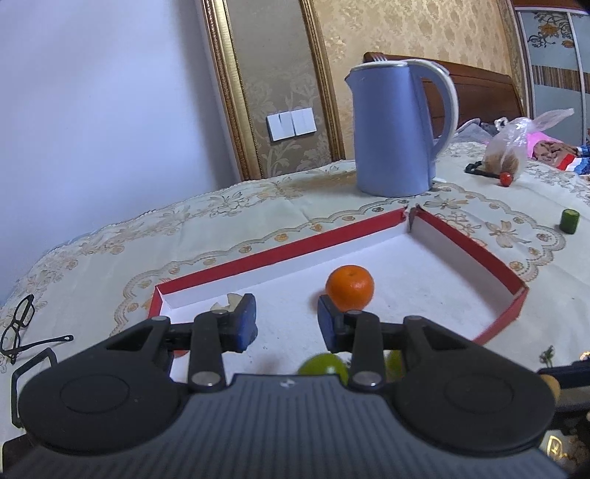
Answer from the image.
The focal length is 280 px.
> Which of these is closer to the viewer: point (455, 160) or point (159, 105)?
point (455, 160)
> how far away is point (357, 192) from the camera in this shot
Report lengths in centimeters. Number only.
48.7
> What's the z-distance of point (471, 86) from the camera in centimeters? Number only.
120.8
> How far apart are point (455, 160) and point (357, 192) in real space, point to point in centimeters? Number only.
31.9
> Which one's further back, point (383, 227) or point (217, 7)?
point (217, 7)
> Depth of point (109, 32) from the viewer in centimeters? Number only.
58.6
